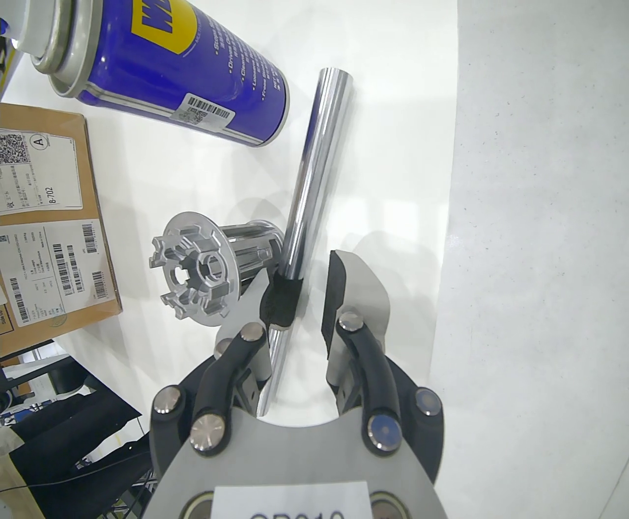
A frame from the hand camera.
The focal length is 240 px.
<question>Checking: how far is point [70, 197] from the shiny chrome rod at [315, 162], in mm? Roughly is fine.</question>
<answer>304</answer>
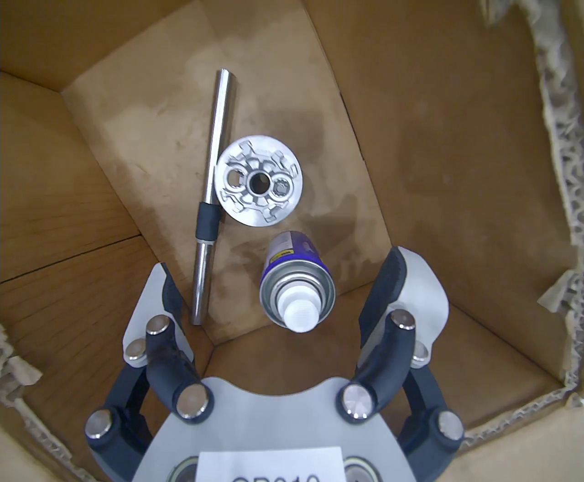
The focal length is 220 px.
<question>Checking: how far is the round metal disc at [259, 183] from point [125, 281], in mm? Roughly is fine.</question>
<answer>138</answer>
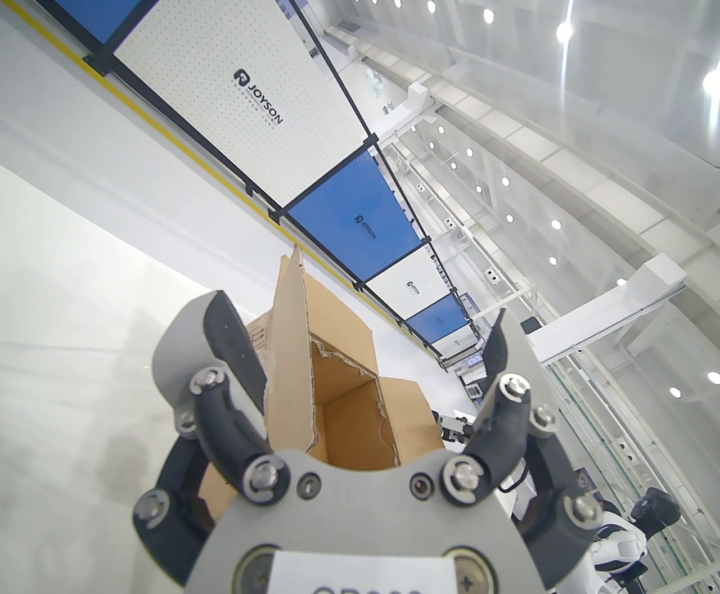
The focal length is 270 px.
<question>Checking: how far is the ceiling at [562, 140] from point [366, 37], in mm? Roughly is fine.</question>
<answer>7930</answer>
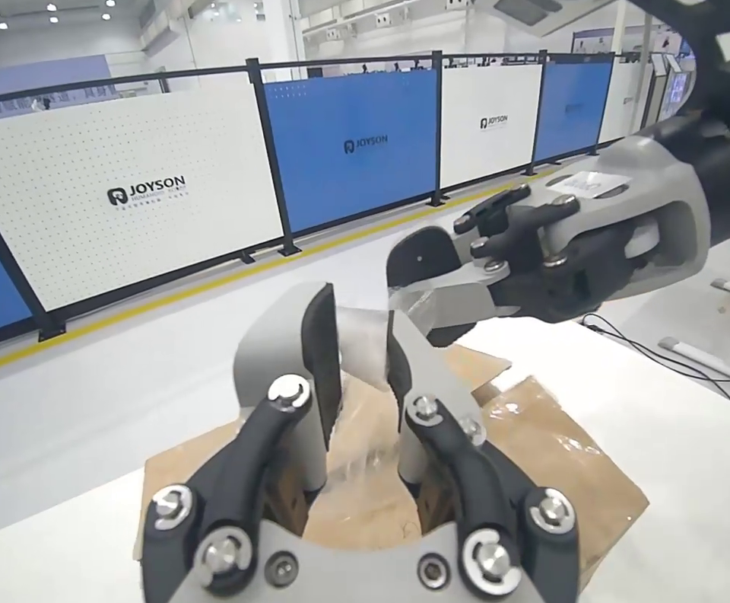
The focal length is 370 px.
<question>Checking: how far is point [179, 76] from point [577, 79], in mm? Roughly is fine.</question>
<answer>3556</answer>
